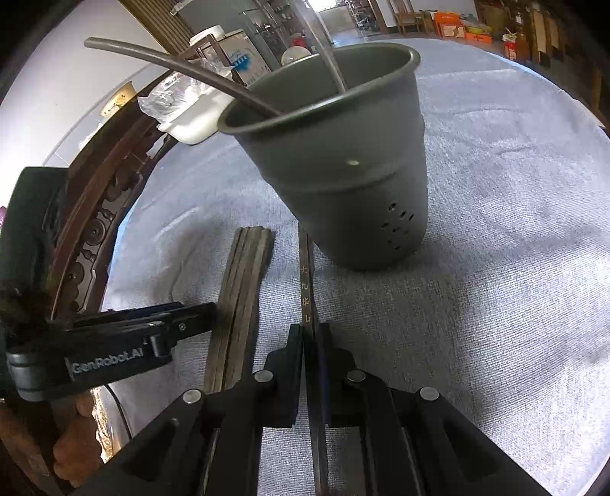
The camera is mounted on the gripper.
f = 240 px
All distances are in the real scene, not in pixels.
point (145, 373) distance from point (453, 129) = 0.37 metres
Euclidean point (439, 228)–point (408, 206) = 0.05 metres
estimated 3D distance, point (402, 247) to point (245, 308) = 0.10 metres
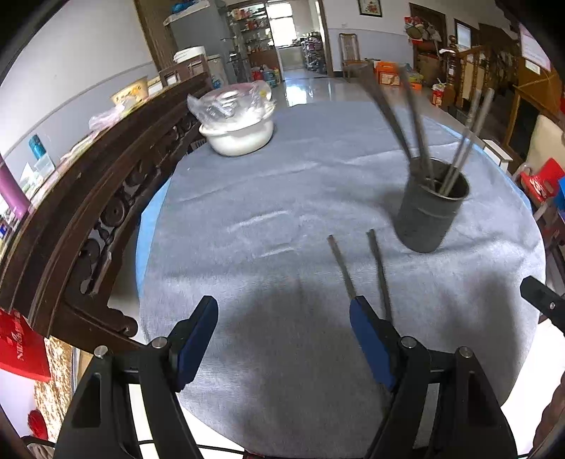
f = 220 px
point (403, 202) distance from point (183, 227) = 0.35 metres
Euclidean point (286, 308)–point (282, 56) = 5.35 metres
estimated 3D distance, point (291, 428) to point (158, 341) = 0.18 metres
